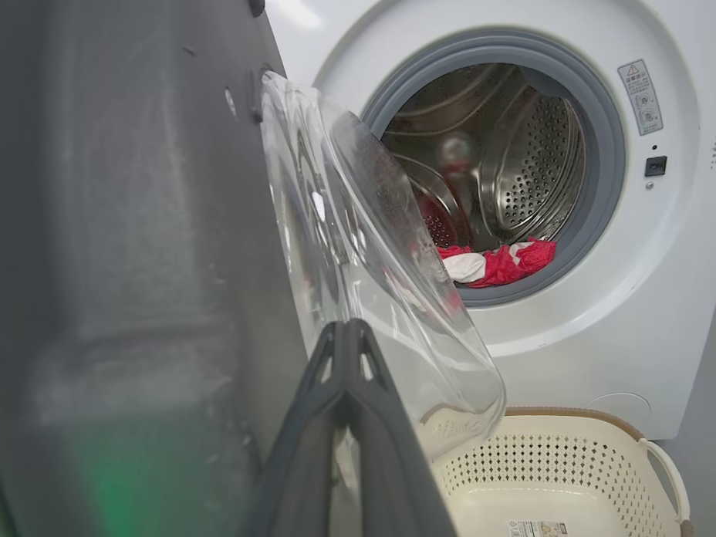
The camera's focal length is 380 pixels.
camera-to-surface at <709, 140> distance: 37.2 cm
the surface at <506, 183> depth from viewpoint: 72.7 cm
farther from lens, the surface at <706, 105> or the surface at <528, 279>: the surface at <528, 279>
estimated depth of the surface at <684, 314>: 45.7 cm
